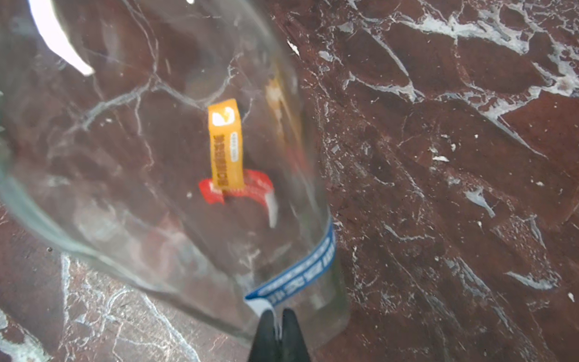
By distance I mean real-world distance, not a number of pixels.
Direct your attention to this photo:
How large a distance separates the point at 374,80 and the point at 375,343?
0.597ft

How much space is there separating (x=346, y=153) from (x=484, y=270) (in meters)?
0.12

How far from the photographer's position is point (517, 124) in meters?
0.26

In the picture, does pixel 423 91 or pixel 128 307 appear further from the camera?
pixel 423 91

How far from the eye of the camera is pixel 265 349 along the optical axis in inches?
3.18

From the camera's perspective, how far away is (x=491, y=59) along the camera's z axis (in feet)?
0.88

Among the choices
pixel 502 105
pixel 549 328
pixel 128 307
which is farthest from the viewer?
pixel 502 105

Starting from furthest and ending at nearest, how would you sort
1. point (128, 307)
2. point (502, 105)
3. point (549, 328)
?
point (502, 105), point (549, 328), point (128, 307)

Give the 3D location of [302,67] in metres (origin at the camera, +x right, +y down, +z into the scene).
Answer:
(0.010, -0.089, 0.255)

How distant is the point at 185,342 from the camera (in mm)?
218

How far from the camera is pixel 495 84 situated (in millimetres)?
266

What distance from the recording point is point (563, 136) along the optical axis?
263mm

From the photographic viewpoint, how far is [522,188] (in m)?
0.25

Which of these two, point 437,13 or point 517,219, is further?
point 437,13

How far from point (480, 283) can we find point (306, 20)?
23.1cm

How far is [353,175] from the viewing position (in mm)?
244

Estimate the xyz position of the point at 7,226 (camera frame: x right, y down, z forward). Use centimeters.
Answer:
(-19.9, 2.9, 21.8)

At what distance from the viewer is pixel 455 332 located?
0.766 feet

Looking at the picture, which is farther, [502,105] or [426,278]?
[502,105]

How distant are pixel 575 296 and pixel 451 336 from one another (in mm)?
97

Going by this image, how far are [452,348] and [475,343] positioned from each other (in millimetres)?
17

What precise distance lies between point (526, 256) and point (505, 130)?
0.09m

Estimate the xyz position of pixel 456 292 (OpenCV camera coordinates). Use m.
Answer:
(0.117, 0.071, 0.238)
